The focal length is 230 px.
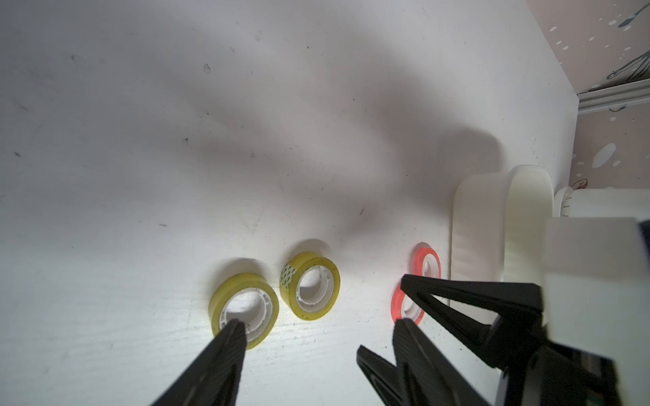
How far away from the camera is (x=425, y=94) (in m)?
0.27

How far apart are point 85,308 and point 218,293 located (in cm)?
6.8

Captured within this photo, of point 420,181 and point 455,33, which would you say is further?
point 455,33

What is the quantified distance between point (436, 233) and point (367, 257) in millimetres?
120

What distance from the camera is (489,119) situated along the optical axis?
354mm

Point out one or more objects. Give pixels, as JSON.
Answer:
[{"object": "yellowish transparent tape roll", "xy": [217, 306]}]

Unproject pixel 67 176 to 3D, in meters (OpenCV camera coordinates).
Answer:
(-0.135, -0.011, 0.121)

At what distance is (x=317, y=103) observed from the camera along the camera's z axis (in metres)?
0.20

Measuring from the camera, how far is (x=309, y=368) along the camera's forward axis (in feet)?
0.67

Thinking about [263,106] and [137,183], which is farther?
[263,106]

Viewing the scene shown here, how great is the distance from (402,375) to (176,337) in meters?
0.14

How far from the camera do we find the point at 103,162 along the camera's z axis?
0.13m

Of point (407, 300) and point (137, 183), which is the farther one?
point (407, 300)

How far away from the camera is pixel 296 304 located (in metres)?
0.17

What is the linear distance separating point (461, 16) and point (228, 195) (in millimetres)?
369

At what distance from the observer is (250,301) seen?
0.17m

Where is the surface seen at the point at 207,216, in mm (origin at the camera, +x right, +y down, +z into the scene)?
(-78, 11, 156)

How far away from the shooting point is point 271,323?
6.48 inches
